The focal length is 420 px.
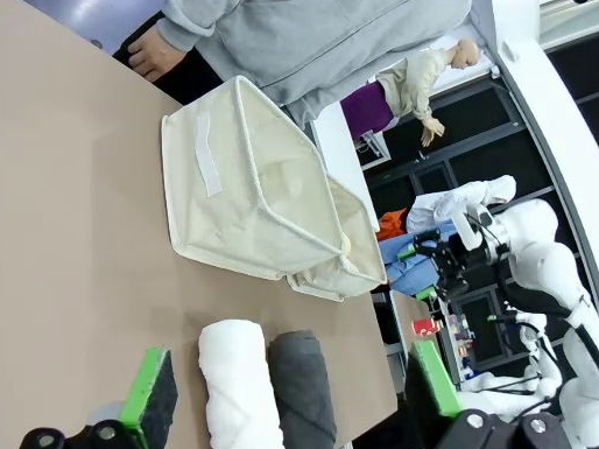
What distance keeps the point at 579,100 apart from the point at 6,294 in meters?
4.762

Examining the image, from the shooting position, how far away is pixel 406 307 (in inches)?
86.00

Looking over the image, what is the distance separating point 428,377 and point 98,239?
0.373m

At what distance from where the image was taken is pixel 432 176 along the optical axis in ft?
14.427

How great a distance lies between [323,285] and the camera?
0.803m

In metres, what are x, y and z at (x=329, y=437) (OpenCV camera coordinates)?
(0.044, 0.300, 0.544)

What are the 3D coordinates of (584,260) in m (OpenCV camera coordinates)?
(2.817, 0.333, 3.508)

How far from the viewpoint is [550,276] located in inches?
27.07

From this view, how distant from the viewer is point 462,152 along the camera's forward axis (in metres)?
4.267

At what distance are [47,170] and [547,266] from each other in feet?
2.603

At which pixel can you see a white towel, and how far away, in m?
(245, 400), 0.424 m

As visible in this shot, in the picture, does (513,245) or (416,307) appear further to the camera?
(416,307)

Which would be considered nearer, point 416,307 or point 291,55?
point 291,55

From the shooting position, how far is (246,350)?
46.2cm

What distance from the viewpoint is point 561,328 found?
363.9 centimetres

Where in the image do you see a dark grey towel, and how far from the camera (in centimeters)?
[303, 393], 56.0 centimeters

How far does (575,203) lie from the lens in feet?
11.418

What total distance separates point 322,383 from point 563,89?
4.417 meters

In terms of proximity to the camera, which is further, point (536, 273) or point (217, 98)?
point (536, 273)
